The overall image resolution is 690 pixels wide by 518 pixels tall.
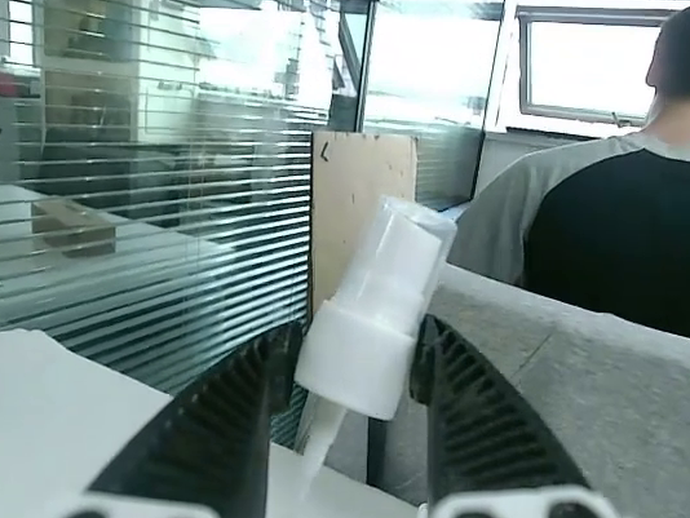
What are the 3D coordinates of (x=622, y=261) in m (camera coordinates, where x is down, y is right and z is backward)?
(0.003, 0.309, -0.640)

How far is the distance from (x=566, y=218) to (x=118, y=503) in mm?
666

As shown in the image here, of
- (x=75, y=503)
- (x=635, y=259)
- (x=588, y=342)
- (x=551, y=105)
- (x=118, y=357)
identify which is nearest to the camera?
(x=75, y=503)

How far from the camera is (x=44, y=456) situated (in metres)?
0.525

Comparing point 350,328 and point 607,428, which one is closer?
point 350,328

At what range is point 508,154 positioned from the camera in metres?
2.204

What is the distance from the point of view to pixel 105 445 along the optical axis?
549 mm

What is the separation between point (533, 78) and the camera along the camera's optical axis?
214.1 centimetres

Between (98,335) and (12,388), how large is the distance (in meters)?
0.292

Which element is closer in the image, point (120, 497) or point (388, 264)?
point (120, 497)

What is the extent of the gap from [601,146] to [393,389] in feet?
2.153

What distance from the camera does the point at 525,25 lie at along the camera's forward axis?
211.5 centimetres

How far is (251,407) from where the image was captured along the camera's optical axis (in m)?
0.102

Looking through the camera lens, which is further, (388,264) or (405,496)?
(405,496)

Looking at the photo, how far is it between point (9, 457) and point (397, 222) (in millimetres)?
521

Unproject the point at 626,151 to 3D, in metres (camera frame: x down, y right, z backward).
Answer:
(-0.126, 0.329, -0.671)

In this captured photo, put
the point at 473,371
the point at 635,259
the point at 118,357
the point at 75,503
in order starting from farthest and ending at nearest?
1. the point at 118,357
2. the point at 635,259
3. the point at 473,371
4. the point at 75,503

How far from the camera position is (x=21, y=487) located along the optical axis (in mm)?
486

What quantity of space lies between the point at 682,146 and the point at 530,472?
2.300ft

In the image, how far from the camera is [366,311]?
0.420 feet

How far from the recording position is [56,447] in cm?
53.9

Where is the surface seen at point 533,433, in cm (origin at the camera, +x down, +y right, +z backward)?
(2.8, 3.0, -9.2)

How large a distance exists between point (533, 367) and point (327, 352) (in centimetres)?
36.3
